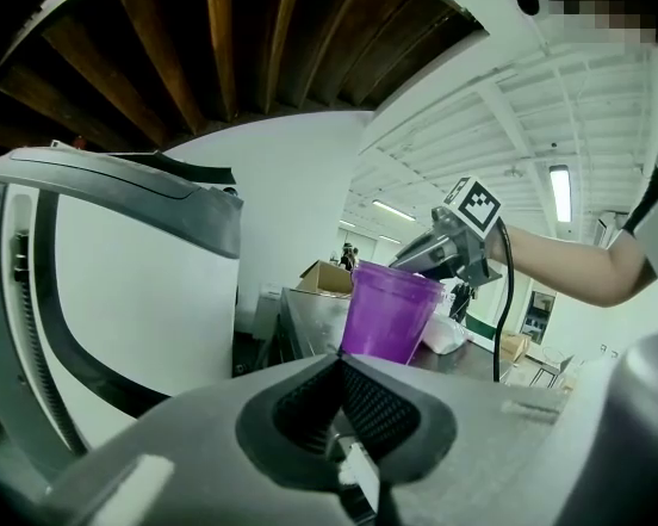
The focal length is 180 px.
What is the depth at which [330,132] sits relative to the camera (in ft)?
4.674

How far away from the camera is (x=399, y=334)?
0.251m

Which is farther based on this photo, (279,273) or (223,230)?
(279,273)

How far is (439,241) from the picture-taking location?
23.2cm

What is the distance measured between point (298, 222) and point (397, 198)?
2872 mm

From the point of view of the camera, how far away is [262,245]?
4.750 ft

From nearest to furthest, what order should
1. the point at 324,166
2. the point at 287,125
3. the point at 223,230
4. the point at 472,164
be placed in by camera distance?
the point at 223,230, the point at 287,125, the point at 324,166, the point at 472,164

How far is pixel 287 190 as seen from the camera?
4.669 ft

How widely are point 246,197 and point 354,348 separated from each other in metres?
1.391

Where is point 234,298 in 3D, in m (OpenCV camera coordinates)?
(-0.189, 0.071, 0.334)

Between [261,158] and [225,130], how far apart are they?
35.8 centimetres

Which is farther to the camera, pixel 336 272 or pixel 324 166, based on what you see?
pixel 324 166

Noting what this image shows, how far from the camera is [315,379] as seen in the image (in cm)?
8.3

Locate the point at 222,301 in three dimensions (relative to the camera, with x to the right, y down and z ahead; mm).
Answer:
(-180, 64, 277)

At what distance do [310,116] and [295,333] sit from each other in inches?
67.38

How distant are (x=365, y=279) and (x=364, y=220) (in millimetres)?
4956

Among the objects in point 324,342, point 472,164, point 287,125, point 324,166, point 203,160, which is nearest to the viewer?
point 324,342

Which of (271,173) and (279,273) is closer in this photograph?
(271,173)

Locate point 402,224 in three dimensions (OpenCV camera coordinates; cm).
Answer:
(202.1, -106.3, 468.9)

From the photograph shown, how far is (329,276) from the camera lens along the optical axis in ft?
3.727

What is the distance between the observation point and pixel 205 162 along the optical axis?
109.8 cm

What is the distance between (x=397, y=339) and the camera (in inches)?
9.92

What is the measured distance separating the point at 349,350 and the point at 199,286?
25.6 cm
